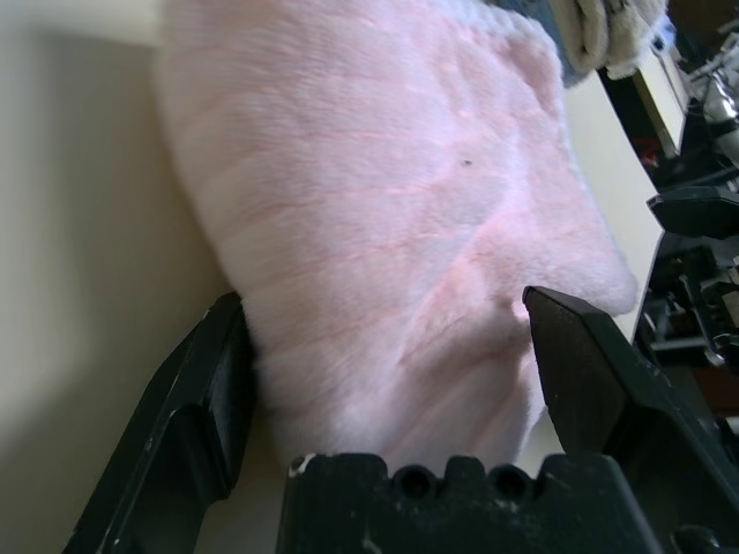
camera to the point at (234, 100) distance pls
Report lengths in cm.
I'd say 9.9 cm.
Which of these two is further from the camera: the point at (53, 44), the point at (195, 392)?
The point at (53, 44) is further.
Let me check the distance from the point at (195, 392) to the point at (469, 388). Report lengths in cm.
Straight line: 6.7 cm.
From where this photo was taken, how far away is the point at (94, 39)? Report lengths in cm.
I'd say 11.0 cm.
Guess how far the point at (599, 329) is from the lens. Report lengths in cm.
9.9 cm from the camera.
